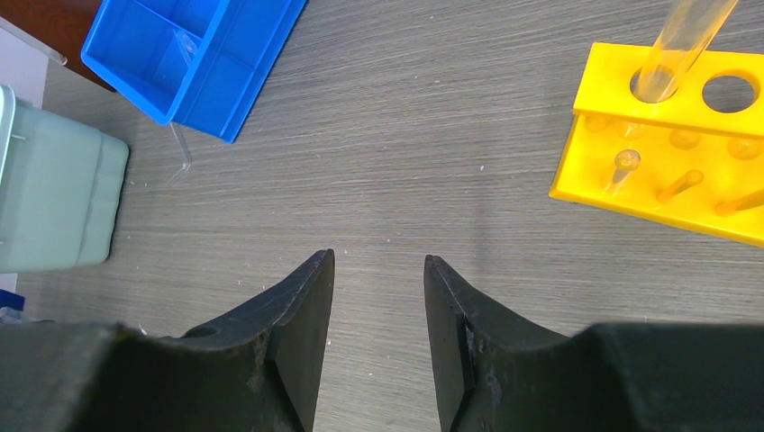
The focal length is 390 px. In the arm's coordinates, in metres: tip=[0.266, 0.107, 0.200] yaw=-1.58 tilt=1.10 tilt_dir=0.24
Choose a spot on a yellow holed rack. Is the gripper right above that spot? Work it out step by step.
Yellow holed rack: pixel (698, 177)
Going straight down, the gripper lands at: (480, 272)
Offset right in the picture ≈ 0.129 m
Offset up in the picture ≈ 0.045 m
Picture right, in the arm's axes = (cos(yaw), sin(yaw)) = (cos(-1.58), sin(-1.58)) = (-0.009, -1.000)
Picture up, in the arm's axes = (-sin(yaw), cos(yaw)) = (1.000, -0.009)
Move = offset right * picture right + offset up * picture up = 0.129 * (-0.009, -1.000) + 0.045 * (1.000, -0.009) = (0.044, -0.129) m
Target = tip + move = (0.266, 0.107) + (0.044, -0.129) = (0.310, -0.022) m
Distance to move = sqrt(0.044^2 + (-0.129)^2) = 0.136 m
Lined up (within 0.02 m)? 0.136 >= 0.02, so no
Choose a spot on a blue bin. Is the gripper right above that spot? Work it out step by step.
Blue bin: pixel (189, 85)
Going straight down, the gripper lands at: (480, 272)
Offset right in the picture ≈ -0.247 m
Offset up in the picture ≈ 0.173 m
Picture right, in the arm's axes = (cos(yaw), sin(yaw)) = (cos(-1.58), sin(-1.58)) = (-0.009, -1.000)
Picture up, in the arm's axes = (-sin(yaw), cos(yaw)) = (1.000, -0.009)
Move = offset right * picture right + offset up * picture up = -0.247 * (-0.009, -1.000) + 0.173 * (1.000, -0.009) = (0.175, 0.245) m
Target = tip + move = (0.266, 0.107) + (0.175, 0.245) = (0.441, 0.352) m
Distance to move = sqrt(0.175^2 + 0.245^2) = 0.301 m
Lined up (within 0.02 m)? 0.301 >= 0.02, so no
